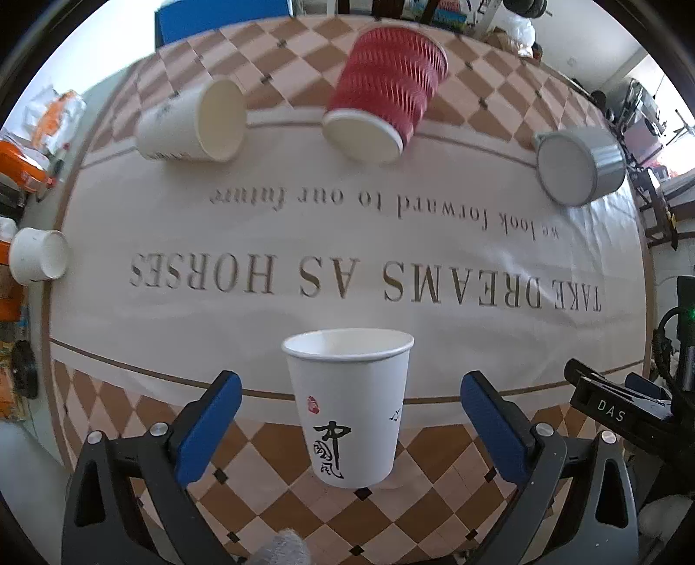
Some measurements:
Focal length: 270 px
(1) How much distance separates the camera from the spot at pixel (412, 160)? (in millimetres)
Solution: The depth is 205 mm.
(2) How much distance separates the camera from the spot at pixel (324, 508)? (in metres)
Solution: Estimated at 0.173 m.
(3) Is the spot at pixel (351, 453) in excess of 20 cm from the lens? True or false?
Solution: false
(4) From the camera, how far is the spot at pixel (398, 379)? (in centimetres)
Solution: Maybe 12.9 cm.
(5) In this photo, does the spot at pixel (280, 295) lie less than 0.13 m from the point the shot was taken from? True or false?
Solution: false
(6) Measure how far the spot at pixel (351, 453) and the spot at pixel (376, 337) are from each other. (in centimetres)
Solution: Around 7.6 cm, point to point.
